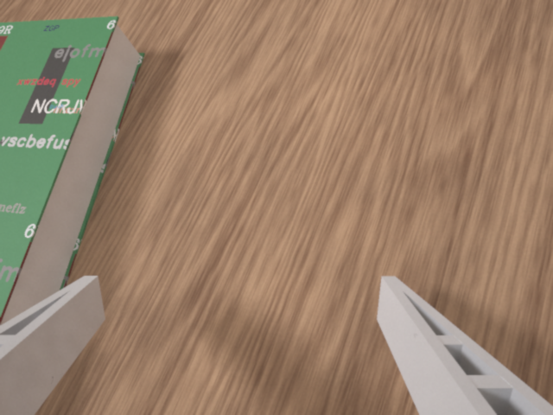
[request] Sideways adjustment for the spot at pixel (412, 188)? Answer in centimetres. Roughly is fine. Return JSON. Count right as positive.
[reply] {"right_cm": 6}
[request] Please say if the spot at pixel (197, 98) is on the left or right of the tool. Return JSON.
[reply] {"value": "left"}
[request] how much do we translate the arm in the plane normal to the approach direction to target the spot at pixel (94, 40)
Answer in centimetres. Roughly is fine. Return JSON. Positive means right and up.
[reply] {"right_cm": -7, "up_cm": 8}
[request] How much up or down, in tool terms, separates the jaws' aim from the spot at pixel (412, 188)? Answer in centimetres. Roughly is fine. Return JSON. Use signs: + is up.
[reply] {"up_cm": 3}
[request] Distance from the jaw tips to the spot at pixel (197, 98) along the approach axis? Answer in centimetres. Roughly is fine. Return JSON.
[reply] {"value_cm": 7}
